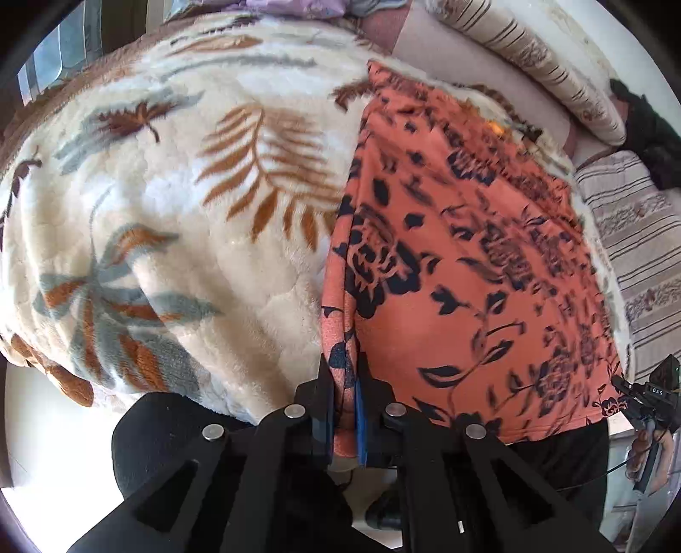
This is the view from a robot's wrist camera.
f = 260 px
distance camera to the spot at x=156, y=390:
10.8 centimeters
the spot at x=367, y=111 compared to the spot at x=209, y=226, nearer:
the spot at x=209, y=226
the spot at x=194, y=346 ↔ the spot at x=290, y=414 distance:
6.2 centimeters
Distance (the spot at x=439, y=110, the spot at x=209, y=226):
31.1 centimeters
nearer to lens (the spot at x=439, y=110 / the spot at x=292, y=381):
the spot at x=292, y=381
deeper of the spot at x=290, y=414 and the spot at x=194, y=346:
the spot at x=194, y=346
